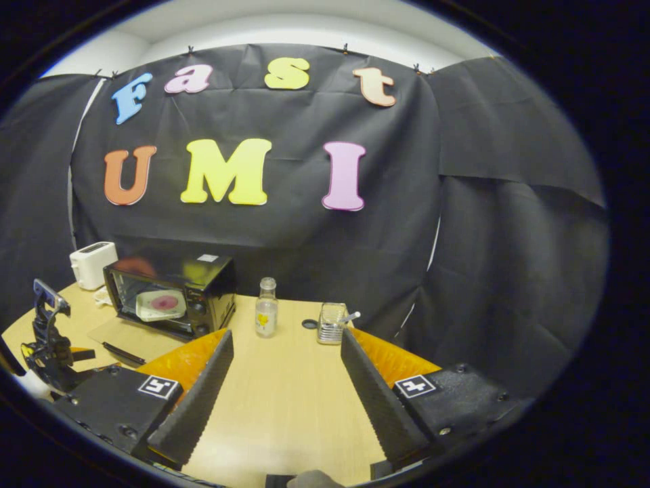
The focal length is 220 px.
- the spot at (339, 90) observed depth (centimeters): 73.6
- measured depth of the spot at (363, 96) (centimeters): 75.9
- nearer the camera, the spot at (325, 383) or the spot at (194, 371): spot at (194, 371)
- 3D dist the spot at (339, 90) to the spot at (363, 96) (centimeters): 11.0
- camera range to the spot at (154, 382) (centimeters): 4.9
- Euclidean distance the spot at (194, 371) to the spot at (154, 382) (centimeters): 2.9
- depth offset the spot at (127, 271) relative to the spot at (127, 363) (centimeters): 11.0
